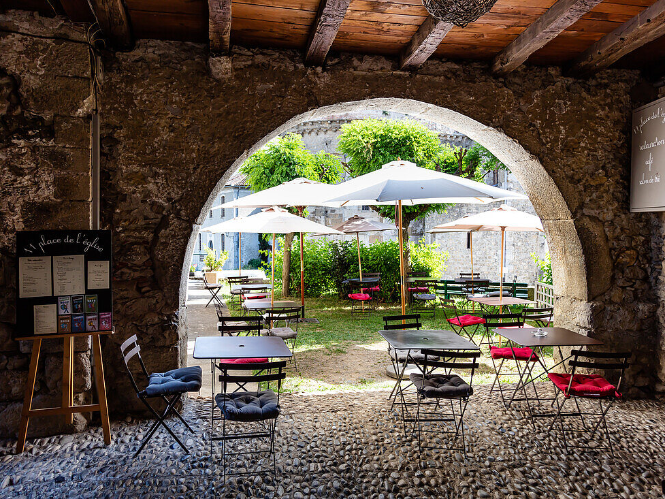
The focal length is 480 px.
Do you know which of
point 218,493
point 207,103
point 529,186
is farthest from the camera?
point 529,186

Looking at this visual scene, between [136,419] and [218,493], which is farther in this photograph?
[136,419]

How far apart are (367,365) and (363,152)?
329 inches

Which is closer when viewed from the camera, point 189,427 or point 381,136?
point 189,427

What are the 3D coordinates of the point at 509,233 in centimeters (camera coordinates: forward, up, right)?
(1647, 56, 608)

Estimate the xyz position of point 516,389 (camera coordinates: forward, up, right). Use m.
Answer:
(4.37, -1.27, 1.68)

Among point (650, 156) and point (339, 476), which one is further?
point (650, 156)

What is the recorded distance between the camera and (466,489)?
3008 millimetres

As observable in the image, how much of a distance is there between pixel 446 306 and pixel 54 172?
832cm

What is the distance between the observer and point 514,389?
15.8 feet

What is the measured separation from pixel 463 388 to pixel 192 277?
14.5 meters

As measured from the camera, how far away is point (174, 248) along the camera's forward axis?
4079 mm

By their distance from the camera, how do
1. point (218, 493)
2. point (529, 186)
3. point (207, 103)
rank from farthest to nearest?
1. point (529, 186)
2. point (207, 103)
3. point (218, 493)

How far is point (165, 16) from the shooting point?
365 centimetres

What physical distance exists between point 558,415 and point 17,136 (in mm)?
4746

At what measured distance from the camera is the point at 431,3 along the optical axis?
2.54 m

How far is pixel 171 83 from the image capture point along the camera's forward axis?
410 centimetres

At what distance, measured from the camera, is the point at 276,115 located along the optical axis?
429 centimetres

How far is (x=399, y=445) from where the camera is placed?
359 centimetres

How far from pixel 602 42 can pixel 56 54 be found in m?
4.46

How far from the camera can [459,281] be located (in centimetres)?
1027

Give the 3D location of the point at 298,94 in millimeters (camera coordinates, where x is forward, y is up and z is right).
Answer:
(4331, 1390, -305)

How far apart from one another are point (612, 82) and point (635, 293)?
2.13m
